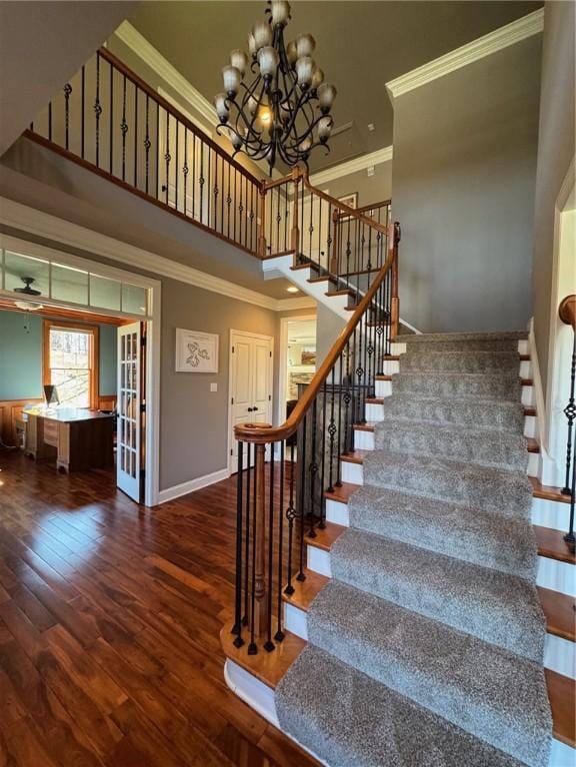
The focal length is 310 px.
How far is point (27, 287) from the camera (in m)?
2.633
